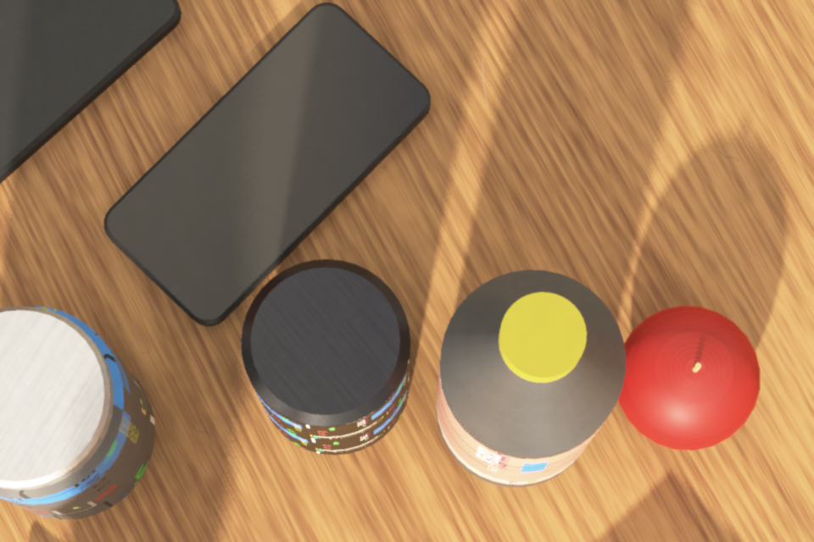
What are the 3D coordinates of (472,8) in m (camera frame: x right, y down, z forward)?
(0.030, -0.119, 1.058)

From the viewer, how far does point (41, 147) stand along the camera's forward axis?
1.047 m

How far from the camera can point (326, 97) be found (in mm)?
1043

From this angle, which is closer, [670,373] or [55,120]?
[670,373]

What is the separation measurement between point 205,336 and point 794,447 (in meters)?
0.263

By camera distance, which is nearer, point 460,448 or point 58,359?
point 58,359

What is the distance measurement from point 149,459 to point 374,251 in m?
0.135

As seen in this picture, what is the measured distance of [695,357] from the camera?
0.973m

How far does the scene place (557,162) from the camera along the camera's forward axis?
3.432 feet

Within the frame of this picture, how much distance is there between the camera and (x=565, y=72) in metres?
1.053

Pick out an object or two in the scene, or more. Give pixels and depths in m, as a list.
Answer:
- phone [267,163]: 1.038 m

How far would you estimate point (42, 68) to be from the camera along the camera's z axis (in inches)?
41.00

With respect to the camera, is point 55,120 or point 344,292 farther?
point 55,120

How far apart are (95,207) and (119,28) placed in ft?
0.265

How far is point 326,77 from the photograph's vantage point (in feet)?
3.426

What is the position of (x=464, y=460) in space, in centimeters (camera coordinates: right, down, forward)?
(2.4, 8.0, 99.1)

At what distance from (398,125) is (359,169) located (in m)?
0.026

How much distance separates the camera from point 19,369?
889mm
